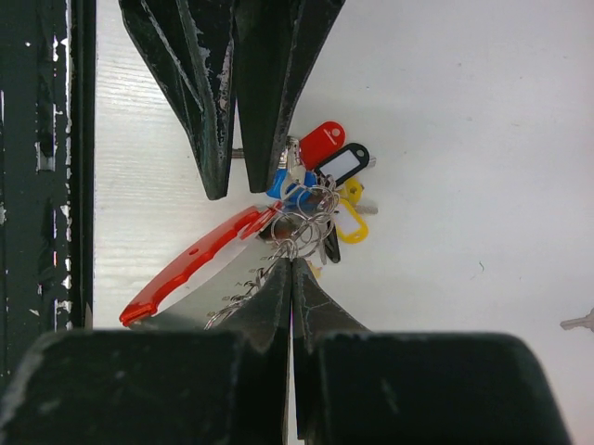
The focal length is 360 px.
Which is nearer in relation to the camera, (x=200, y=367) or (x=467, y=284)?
(x=200, y=367)

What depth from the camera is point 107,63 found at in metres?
0.24

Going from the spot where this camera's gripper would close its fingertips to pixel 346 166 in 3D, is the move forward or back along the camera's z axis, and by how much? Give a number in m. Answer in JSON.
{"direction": "forward", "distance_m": 0.122}

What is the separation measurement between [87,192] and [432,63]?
0.889 feet

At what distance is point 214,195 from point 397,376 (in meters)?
0.11

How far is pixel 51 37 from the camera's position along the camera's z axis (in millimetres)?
229

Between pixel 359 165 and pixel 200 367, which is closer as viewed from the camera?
pixel 200 367

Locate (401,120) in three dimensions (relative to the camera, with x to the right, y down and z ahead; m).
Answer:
(0.081, -0.080, 0.280)

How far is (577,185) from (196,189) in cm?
32.6

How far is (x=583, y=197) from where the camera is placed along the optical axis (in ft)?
1.05

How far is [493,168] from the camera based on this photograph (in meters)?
0.30

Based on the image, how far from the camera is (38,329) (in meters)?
0.24

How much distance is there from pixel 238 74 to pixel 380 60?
0.16m

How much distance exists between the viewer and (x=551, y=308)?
32.5 centimetres

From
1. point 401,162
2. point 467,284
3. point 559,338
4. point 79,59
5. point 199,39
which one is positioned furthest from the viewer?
point 559,338

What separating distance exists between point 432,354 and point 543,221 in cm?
34.8

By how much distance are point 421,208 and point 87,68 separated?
26.1 centimetres

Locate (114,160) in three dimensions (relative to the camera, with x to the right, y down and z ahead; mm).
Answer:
(-124, -43, 245)

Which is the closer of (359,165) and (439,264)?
(359,165)

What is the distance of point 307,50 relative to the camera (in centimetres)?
11.5

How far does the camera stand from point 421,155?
0.29 m

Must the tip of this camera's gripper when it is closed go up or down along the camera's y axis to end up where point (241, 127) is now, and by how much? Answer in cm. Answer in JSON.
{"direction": "up", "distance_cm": 5.8}

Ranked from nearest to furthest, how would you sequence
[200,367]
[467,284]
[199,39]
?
1. [200,367]
2. [199,39]
3. [467,284]

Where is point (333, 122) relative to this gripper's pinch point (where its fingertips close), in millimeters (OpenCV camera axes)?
(29, -91, 118)

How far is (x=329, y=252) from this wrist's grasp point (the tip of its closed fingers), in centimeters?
12.9

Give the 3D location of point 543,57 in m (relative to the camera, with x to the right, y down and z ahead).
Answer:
(0.205, -0.139, 0.298)

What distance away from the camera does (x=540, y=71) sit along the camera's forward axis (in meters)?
0.30
